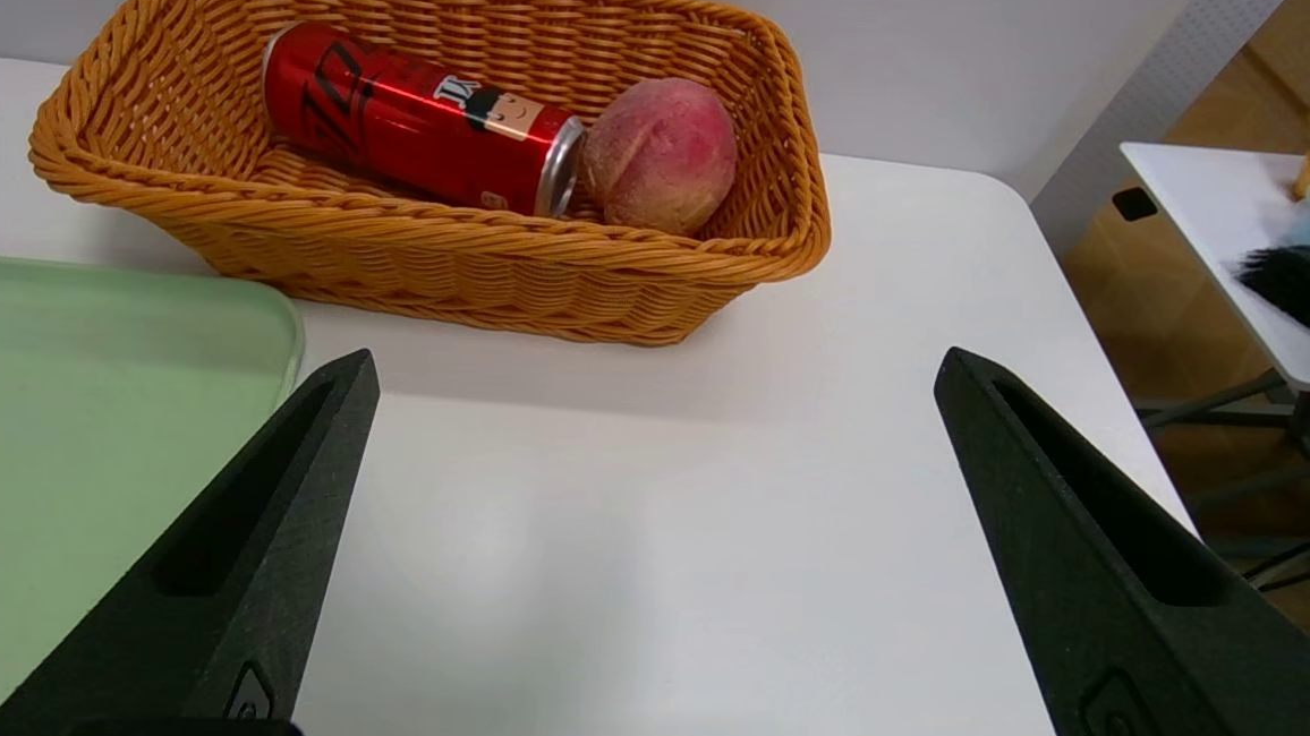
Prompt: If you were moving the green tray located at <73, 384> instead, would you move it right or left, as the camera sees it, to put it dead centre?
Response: Right

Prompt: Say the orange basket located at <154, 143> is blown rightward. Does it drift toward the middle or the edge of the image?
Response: The middle

